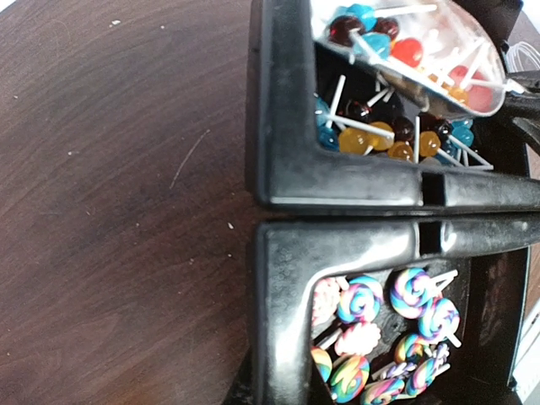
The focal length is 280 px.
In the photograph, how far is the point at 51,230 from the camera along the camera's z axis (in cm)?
18.3

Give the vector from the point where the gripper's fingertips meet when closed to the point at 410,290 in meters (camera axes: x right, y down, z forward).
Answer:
(0.061, -0.016, 0.027)

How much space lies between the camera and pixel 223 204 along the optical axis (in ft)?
0.683

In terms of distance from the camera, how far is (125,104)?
20.5cm

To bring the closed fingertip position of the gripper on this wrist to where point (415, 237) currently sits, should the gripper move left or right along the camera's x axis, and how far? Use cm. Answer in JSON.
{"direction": "right", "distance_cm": 2.7}

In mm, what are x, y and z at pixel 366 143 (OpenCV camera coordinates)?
(40, -30, 120)

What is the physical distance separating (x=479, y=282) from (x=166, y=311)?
215 millimetres

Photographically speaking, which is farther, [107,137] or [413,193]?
[107,137]

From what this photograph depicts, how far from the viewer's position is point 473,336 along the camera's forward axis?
0.459 feet

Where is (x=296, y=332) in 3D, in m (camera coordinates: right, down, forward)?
(0.003, 0.021, 0.046)

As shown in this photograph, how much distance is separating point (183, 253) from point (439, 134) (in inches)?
7.23

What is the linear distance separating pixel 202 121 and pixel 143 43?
0.107 metres

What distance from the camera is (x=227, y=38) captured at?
0.740 feet

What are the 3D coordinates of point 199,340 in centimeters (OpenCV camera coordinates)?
(-5.8, 9.7, 19.3)

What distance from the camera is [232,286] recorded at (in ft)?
0.663

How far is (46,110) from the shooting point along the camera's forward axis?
0.629 ft

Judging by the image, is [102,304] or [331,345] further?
[102,304]

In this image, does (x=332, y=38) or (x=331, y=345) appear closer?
(x=332, y=38)

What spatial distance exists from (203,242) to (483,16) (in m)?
0.242

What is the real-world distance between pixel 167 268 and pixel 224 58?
182mm

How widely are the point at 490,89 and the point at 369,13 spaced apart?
6.9cm

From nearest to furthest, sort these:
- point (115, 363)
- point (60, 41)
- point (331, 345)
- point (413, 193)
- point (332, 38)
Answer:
1. point (413, 193)
2. point (332, 38)
3. point (331, 345)
4. point (115, 363)
5. point (60, 41)

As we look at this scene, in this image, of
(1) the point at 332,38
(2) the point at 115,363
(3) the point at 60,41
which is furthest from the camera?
(3) the point at 60,41

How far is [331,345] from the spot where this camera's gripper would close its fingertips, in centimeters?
3.3

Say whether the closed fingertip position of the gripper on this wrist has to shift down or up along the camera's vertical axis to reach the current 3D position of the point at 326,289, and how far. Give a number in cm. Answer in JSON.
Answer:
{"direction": "up", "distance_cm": 2.2}

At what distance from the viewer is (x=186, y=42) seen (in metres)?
0.219

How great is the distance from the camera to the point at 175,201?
20.3cm
